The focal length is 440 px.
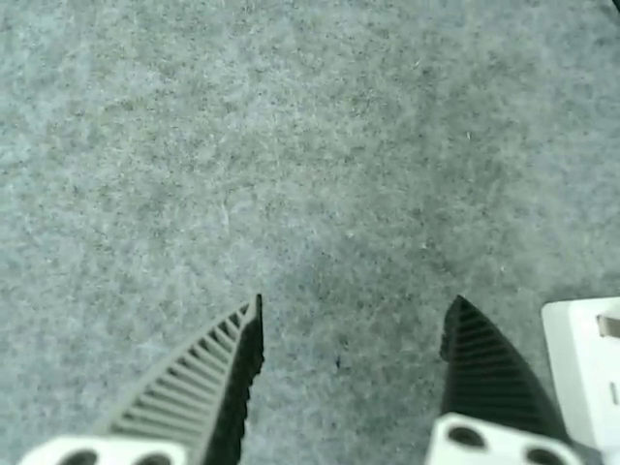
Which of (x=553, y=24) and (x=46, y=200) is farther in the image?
(x=553, y=24)

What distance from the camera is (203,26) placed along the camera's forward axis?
180 millimetres

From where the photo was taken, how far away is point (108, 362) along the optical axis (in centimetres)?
15.2

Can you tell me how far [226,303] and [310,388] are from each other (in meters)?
0.043

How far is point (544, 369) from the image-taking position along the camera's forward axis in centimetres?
16.2

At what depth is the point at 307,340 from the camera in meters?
0.158

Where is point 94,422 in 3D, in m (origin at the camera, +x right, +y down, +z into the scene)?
(-0.072, 0.064, 0.148)

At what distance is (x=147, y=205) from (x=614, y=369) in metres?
0.171

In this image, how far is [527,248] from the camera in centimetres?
16.9

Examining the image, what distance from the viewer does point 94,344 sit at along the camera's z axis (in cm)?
15.3

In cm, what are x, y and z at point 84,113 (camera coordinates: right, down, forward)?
(-8.6, -4.6, 16.9)

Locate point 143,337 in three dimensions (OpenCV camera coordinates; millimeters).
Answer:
(-58, 37, 154)

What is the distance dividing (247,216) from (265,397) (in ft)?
0.214

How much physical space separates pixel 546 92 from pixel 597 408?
12.3cm

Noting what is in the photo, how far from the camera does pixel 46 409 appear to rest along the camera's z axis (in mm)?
148

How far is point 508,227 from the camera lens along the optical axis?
17.0 centimetres

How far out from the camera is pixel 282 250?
0.163 m

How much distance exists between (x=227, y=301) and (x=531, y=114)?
0.143 meters

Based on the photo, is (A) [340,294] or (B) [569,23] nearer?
(A) [340,294]

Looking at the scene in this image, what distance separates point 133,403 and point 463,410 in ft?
0.210
